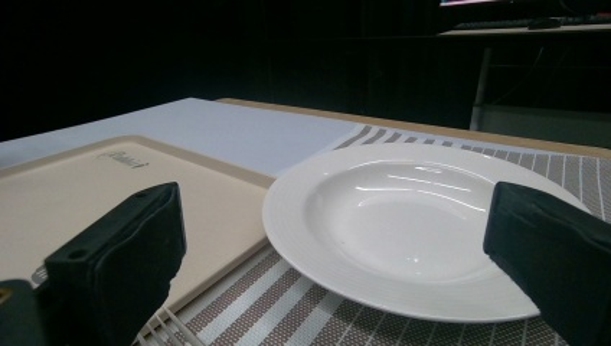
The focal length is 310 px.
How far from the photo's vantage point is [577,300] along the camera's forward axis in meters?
0.063

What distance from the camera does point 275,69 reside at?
1651 mm

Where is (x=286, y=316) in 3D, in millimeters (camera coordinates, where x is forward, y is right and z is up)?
(180, -11, -83)

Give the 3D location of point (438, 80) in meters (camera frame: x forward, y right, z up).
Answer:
(1.644, 0.705, 0.488)

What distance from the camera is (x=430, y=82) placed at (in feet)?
5.442

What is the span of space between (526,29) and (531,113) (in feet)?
1.568

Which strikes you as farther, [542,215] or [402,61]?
[402,61]

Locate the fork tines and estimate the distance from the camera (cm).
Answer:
(162,325), 17.7 cm

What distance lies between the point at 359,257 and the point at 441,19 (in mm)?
1731

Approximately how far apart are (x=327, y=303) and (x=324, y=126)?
0.352 m

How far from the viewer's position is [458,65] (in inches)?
62.34

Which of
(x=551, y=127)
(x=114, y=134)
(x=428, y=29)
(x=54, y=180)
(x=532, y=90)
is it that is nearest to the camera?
(x=54, y=180)

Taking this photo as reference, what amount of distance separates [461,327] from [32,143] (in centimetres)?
66.7

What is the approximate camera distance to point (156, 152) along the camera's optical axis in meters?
0.437

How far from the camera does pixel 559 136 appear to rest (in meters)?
1.321

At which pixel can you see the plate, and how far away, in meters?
(402, 224), 0.242 meters

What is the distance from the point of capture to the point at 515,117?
1449mm

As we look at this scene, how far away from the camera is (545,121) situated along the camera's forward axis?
1350 millimetres

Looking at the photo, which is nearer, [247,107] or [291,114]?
[291,114]
